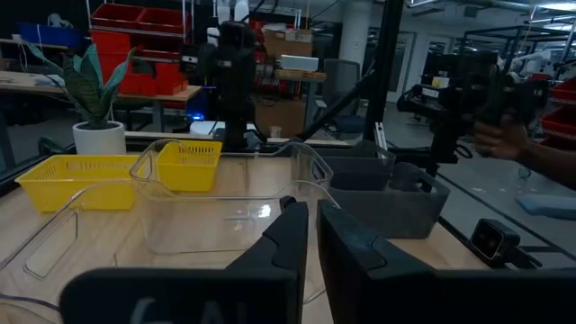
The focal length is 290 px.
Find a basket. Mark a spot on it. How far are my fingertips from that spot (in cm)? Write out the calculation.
Where the fingertips would meet: pixel (317, 215), depth: about 11.0 cm
Basket: pixel (181, 157), depth: about 65.2 cm
Ahead = object depth - fingertip depth = 65.2 - 11.0 = 54.2 cm
Right of the fingertips: about -25.4 cm
Down from the fingertips: about -3.6 cm
Distance = sqrt(ahead^2 + right^2 + down^2) = sqrt(54.2^2 + (-25.4)^2 + (-3.6)^2) = 60.0 cm
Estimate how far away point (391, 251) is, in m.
0.067
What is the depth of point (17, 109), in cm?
331.5
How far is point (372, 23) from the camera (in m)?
4.253
